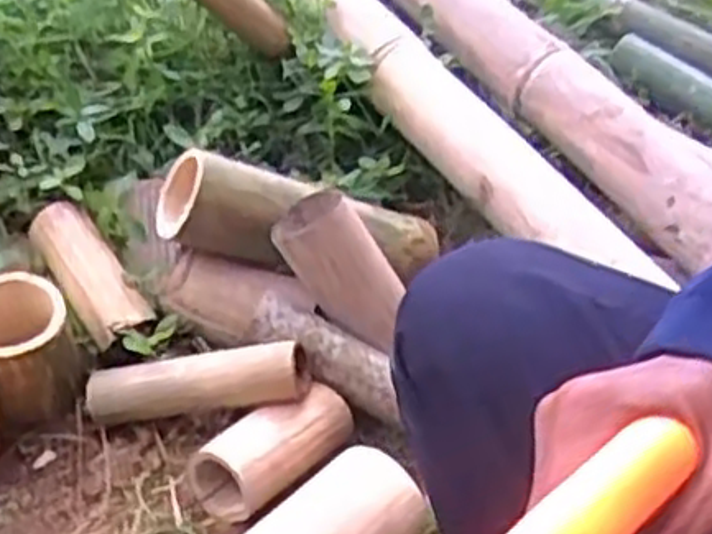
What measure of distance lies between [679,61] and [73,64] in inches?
26.34

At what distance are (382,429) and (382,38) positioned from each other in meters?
0.38

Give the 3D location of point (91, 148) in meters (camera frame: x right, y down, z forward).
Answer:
(-0.238, -0.106, 0.963)

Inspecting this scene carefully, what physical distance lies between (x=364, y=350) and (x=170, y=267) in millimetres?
189

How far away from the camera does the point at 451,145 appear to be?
95.4 cm

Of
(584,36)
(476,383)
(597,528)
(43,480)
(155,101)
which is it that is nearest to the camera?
(597,528)

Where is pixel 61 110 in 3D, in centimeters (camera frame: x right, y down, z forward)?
(-26.3, -13.9, 96.0)

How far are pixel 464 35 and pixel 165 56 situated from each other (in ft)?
0.97

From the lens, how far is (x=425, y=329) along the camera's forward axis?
20.13 inches

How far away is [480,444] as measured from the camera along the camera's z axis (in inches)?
20.29

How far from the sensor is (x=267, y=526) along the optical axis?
0.72 m

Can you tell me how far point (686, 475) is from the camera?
0.34 meters

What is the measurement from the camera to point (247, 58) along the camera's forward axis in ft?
3.44

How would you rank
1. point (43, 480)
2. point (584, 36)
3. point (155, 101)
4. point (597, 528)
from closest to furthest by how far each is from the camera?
point (597, 528) < point (43, 480) < point (155, 101) < point (584, 36)

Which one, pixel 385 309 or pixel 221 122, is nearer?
pixel 385 309

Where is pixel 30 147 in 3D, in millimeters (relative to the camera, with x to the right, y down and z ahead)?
(-299, -110, 987)

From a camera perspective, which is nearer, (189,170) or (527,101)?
(189,170)

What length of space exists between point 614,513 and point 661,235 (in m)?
0.62

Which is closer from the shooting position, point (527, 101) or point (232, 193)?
point (232, 193)

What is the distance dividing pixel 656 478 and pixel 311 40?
2.469ft

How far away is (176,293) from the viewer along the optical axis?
899 mm

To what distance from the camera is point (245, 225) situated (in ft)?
2.86

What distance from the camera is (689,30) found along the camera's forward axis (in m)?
1.27
